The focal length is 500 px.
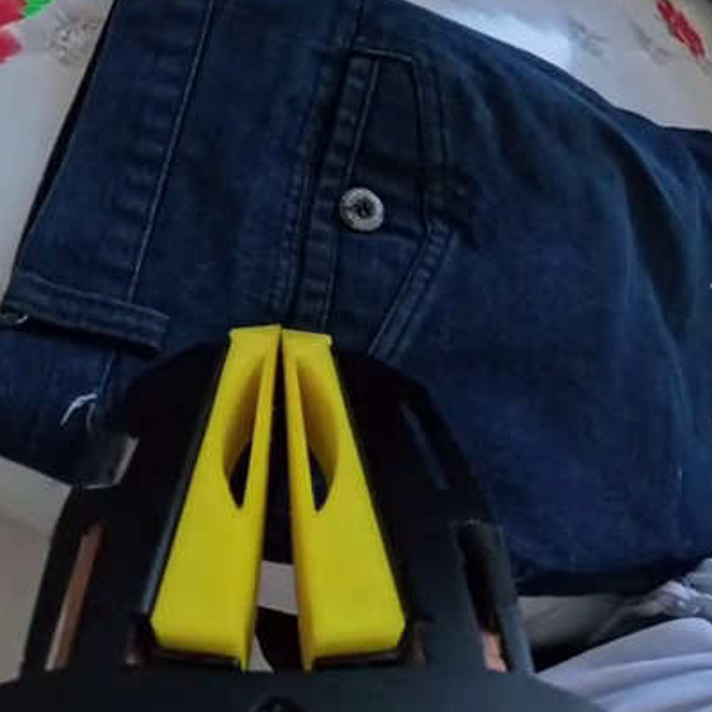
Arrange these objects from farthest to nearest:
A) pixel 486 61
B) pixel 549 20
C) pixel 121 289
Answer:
pixel 549 20 > pixel 486 61 > pixel 121 289

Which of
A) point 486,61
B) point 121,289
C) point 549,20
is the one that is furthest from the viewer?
point 549,20

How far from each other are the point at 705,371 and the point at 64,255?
1.387 ft

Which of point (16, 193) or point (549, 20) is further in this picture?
point (549, 20)

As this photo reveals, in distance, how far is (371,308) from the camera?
0.230 m

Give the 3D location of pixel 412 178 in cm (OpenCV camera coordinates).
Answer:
(3.0, -8.9, 24.3)

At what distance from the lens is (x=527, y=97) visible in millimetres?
265

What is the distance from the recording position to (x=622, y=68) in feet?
1.417

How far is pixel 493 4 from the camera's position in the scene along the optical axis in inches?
14.33

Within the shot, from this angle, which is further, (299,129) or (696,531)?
(696,531)

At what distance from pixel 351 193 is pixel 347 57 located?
7.8 centimetres

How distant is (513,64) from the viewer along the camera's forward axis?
10.50 inches

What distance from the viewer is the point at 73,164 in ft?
0.628

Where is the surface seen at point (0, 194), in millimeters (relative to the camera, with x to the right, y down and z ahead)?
(-171, -77, 195)

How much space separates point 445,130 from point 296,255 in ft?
0.353

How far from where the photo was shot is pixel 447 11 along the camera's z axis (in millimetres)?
338

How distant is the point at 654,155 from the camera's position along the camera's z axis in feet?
1.084

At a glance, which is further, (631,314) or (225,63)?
(631,314)

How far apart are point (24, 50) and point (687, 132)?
52.5 centimetres

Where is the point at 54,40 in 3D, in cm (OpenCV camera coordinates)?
(-16.9, -18.1, 21.7)

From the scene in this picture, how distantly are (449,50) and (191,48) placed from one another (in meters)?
0.141

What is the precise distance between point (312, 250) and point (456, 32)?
16.4cm

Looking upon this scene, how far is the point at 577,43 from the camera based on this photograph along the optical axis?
1.328 feet
